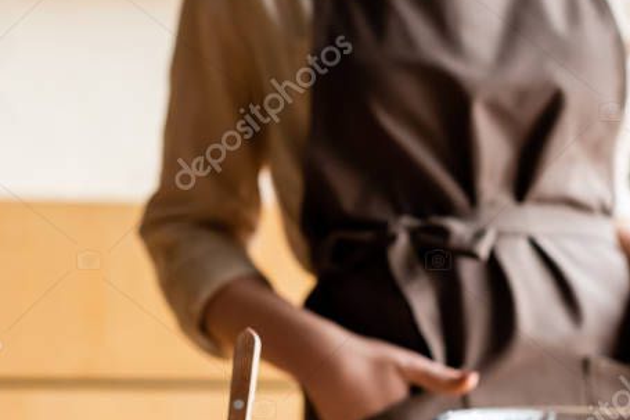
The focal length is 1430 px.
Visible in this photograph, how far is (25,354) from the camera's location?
2276 millimetres

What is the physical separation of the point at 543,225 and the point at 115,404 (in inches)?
46.8

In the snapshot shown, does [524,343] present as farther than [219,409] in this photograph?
No

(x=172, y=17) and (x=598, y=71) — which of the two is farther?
(x=172, y=17)

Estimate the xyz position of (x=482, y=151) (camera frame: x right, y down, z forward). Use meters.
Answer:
(0.15, -0.05, 1.26)

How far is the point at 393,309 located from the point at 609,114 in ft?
0.91

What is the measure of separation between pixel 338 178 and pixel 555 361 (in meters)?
0.24

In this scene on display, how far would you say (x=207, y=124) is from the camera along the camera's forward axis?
4.24ft

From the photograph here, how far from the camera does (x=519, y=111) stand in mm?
1279

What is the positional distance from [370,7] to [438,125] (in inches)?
4.7

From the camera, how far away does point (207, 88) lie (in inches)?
50.7

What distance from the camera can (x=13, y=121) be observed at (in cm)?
255

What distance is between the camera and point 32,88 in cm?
257

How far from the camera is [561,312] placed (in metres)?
1.24

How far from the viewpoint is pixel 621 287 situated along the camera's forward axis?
4.18 feet

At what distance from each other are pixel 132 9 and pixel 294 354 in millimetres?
1588

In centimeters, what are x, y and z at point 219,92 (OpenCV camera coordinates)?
(-9, -11, 129)

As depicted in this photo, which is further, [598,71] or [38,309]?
[38,309]

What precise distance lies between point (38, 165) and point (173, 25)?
373 millimetres

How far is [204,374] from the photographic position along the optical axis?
233 cm

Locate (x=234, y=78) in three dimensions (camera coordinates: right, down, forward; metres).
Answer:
(-0.07, -0.12, 1.30)
